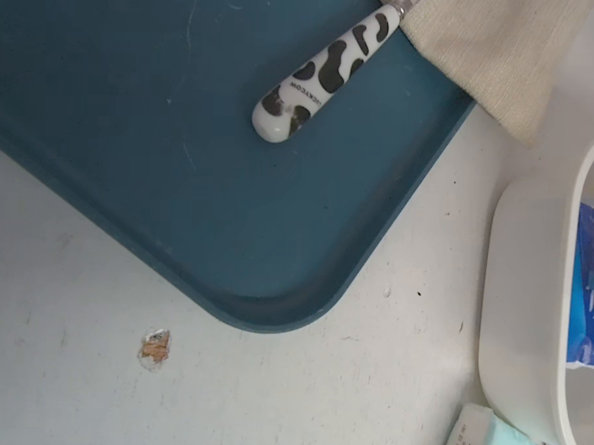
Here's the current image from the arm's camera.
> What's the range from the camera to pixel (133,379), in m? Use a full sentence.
Pixel (133,379) appears at a camera distance of 0.170 m.
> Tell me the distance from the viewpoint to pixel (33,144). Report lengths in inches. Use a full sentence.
Pixel (33,144) is at a depth of 6.2 in.
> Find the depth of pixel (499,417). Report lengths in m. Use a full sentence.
The z-distance from the camera to pixel (499,417) is 0.224 m.
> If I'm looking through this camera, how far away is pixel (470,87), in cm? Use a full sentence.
The range from the camera to pixel (470,87) is 21.2 cm.
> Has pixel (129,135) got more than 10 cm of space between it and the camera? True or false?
true
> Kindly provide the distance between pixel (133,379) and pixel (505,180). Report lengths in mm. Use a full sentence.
Pixel (505,180) lies at a distance from pixel (133,379) of about 214 mm.
